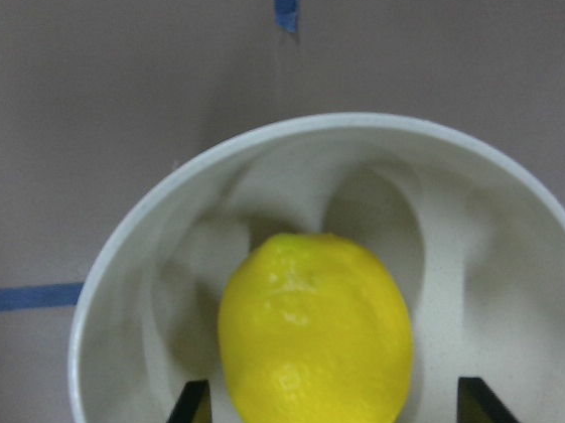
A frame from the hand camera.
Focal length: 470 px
How far should the hand move laterally to line up with the bowl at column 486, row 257?
A) 6 centimeters left
B) 6 centimeters right
Answer: B)
how much do we translate the arm in the plane perpendicular to the gripper's axis to target the lemon
A) 1 centimeter left, 3 centimeters down
B) 1 centimeter left, 3 centimeters up
Answer: B)
Teleop check: in the wrist view, should I jog up or down to line up with the bowl, and how far?
A) 5 centimeters up
B) 5 centimeters down
Answer: A)
